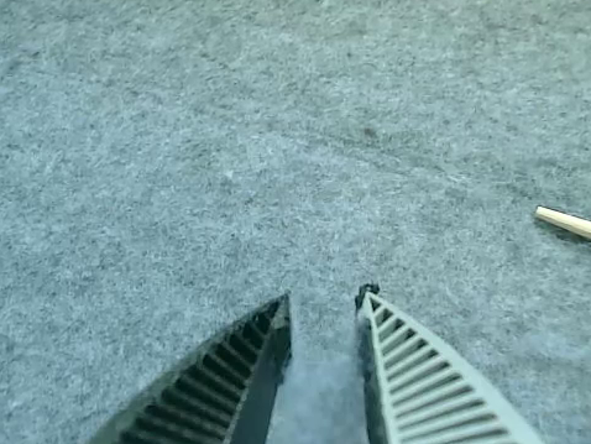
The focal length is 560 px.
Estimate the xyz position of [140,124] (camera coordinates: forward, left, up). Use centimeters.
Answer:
(26.8, 7.3, 4.6)

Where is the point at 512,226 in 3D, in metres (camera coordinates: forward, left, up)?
(0.196, -0.077, -0.002)

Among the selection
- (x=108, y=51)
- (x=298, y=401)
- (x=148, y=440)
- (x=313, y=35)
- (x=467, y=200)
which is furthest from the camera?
(x=108, y=51)

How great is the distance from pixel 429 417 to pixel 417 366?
0.015 m

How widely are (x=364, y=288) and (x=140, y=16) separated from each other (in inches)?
8.51

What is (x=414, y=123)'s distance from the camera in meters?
0.231

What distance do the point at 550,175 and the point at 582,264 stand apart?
37mm

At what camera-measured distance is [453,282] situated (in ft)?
0.622

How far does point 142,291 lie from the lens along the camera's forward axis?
0.217m

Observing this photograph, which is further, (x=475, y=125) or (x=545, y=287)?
(x=475, y=125)

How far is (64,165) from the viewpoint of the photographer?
10.36 inches

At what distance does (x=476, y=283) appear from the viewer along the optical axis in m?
0.188

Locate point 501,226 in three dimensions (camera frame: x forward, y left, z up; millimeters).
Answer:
(197, -73, -2)

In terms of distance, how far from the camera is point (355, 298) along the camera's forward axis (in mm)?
195

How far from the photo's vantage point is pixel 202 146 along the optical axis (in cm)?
25.1

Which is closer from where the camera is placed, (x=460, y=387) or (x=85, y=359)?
(x=460, y=387)

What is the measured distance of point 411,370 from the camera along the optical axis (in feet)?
0.357

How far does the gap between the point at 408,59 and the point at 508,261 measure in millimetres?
108

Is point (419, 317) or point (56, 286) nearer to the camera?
point (419, 317)

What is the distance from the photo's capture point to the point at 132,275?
0.222 metres

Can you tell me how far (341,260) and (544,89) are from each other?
11.0 cm

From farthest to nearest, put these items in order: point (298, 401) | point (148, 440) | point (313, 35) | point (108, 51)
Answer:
point (108, 51)
point (313, 35)
point (298, 401)
point (148, 440)

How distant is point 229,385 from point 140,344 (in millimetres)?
107
